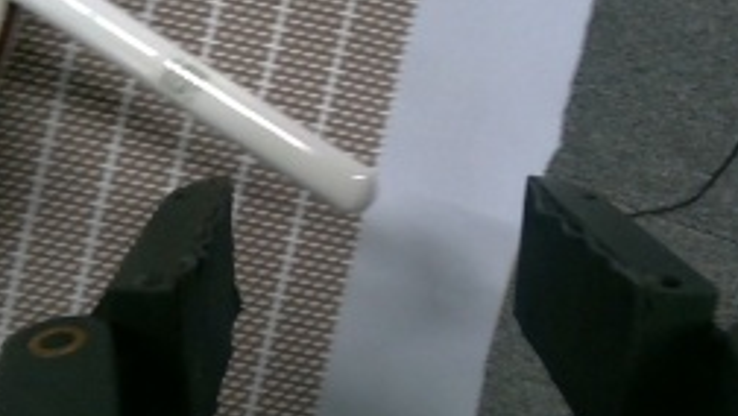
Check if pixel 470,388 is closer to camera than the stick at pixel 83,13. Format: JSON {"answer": false}
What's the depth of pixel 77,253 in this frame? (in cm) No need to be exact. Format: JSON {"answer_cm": 12}
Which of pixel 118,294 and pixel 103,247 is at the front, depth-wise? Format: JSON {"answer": "pixel 118,294"}
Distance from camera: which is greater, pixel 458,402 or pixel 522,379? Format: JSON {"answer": "pixel 522,379"}
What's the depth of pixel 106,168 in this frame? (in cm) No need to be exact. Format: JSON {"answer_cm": 12}
